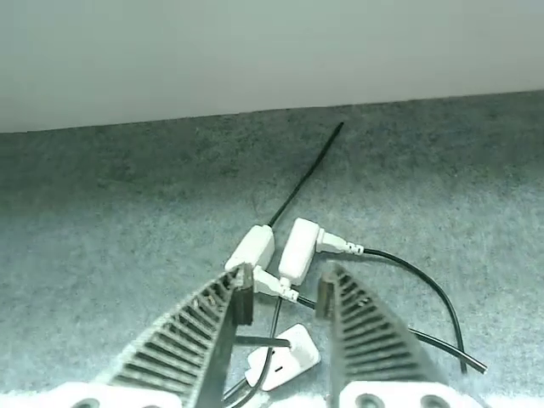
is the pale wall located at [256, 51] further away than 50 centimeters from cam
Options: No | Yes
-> No
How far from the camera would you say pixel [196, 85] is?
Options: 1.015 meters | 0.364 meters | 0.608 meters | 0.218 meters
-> 0.364 meters
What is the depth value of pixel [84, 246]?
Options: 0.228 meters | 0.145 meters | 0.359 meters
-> 0.359 meters
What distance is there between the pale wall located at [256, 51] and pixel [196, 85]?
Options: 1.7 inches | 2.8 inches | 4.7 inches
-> 2.8 inches
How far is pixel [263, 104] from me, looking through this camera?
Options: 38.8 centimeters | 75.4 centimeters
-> 38.8 centimeters
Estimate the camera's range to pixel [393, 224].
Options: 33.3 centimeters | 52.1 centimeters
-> 33.3 centimeters
